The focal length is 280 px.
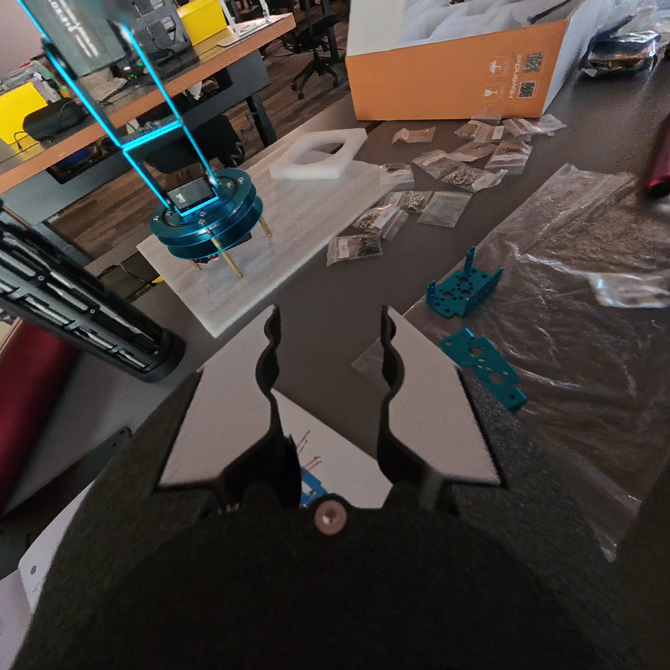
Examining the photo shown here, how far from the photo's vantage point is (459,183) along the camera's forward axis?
1.069 feet

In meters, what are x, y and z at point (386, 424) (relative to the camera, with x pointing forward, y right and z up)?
(0.074, 0.014, -0.024)

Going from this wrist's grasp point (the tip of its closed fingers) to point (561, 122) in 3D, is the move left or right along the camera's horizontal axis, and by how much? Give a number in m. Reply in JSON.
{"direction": "right", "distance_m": 0.276}

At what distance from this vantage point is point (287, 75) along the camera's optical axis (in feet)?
11.34

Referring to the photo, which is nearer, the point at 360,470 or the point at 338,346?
the point at 360,470

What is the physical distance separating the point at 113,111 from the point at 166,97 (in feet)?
2.96

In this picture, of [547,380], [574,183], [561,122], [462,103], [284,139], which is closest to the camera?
[547,380]

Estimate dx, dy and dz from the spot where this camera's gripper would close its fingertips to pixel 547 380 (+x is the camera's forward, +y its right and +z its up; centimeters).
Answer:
(3.7, 14.3, -4.5)

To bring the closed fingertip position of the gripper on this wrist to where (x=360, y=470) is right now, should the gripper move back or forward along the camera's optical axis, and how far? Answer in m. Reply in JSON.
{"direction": "forward", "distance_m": 0.036}

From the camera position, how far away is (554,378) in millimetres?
189

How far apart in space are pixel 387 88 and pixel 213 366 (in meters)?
0.53

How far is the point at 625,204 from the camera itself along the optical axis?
25.1cm

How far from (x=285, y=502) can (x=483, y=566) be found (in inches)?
6.63

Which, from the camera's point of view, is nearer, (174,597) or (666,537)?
(174,597)

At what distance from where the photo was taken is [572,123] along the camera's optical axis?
335mm

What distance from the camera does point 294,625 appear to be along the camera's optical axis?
0.04m

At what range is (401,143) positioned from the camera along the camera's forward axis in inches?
16.20

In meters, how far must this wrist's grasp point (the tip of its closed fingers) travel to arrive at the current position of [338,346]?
0.10

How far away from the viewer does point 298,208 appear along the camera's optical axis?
0.38 metres

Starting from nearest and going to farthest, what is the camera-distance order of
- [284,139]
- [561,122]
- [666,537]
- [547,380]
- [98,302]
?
1. [666,537]
2. [547,380]
3. [98,302]
4. [561,122]
5. [284,139]

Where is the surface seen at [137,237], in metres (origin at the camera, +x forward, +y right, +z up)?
(0.465, -0.326, 0.162)

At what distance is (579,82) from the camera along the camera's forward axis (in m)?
0.38

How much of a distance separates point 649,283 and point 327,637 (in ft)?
0.98

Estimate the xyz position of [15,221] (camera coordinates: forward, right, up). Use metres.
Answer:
(0.178, -0.203, 0.072)

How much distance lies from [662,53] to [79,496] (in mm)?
812

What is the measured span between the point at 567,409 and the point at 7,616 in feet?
1.28
